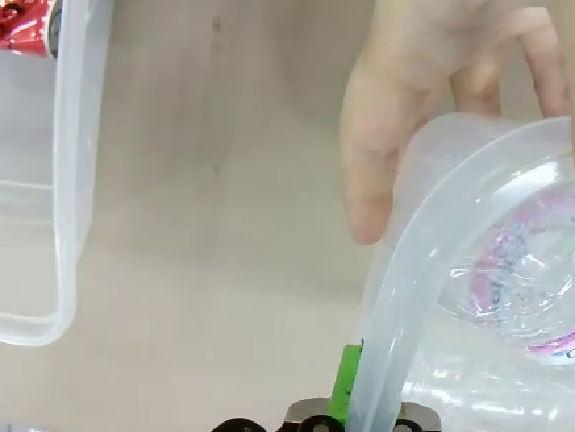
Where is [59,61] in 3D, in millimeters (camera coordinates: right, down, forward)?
(-93, -64, 173)

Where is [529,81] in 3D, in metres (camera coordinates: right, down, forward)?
(0.152, -0.090, 0.270)

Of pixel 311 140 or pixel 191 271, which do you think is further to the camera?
pixel 191 271

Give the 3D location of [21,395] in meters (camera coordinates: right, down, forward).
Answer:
(-0.286, 0.180, 0.426)

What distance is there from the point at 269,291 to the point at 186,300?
2.57 inches

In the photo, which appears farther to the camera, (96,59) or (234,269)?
(234,269)

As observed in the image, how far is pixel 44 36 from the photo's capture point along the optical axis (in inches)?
8.53

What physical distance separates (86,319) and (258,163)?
7.91 inches

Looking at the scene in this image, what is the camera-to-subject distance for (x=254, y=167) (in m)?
0.305

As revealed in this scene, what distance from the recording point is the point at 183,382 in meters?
0.404

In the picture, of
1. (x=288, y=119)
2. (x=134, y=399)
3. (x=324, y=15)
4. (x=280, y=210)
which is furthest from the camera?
(x=134, y=399)

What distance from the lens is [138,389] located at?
410 mm

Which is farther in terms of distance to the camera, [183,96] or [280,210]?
[280,210]

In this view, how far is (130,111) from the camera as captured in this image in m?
0.286

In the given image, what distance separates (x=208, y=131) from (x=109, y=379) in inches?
10.18

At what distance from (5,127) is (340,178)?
0.765 feet

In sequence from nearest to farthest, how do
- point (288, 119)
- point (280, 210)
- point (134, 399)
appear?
point (288, 119)
point (280, 210)
point (134, 399)

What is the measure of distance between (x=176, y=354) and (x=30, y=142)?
0.684ft

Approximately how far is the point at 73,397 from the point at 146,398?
0.082 metres

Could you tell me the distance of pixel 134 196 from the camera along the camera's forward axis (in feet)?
1.034

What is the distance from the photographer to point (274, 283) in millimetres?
349

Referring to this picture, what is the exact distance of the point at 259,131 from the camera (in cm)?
29.2

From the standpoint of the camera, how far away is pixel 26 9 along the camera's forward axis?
21.7cm
